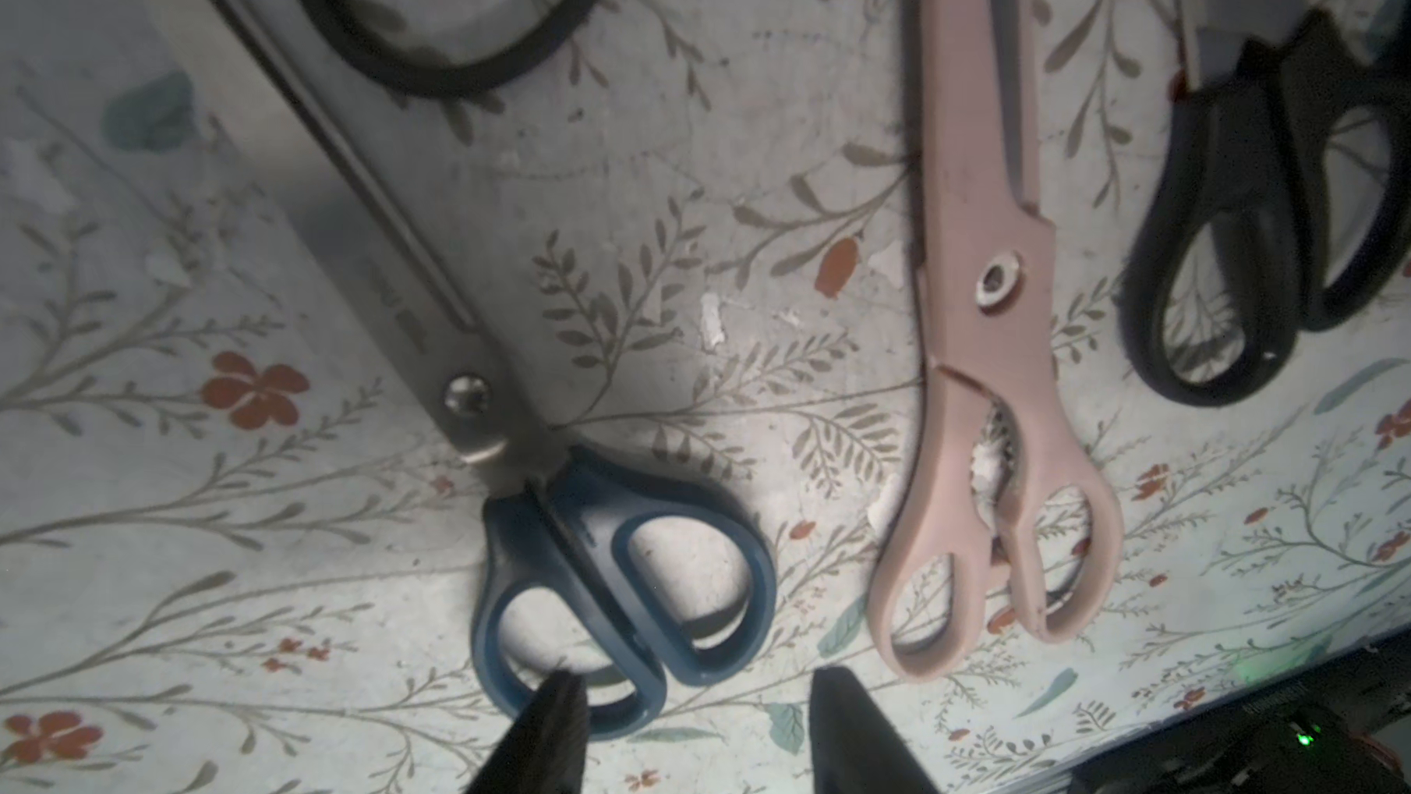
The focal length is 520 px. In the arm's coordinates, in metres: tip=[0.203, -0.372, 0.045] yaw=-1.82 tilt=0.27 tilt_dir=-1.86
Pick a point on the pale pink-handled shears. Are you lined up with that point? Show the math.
Pale pink-handled shears: at (988, 320)
Spot straight below the gripper: (661, 587)
Error right in the picture: about 0.066 m
Error up in the picture: about 0.053 m
Picture right, in the arm's axes = (cos(yaw), sin(yaw)) = (cos(-1.82), sin(-1.82)) = (-0.247, -0.969)
Picture up, in the arm's axes = (-sin(yaw), cos(yaw)) = (0.969, -0.247)
Move = error right * picture right + error up * picture up = 0.066 * (-0.247, -0.969) + 0.053 * (0.969, -0.247) = (0.035, -0.077) m
Goal = tip + move = (0.203, -0.372) + (0.035, -0.077) = (0.238, -0.449) m
Length of the move = sqrt(0.035^2 + (-0.077)^2) = 0.085 m
Lined up (within 0.02 m)? 0.085 >= 0.02, so no
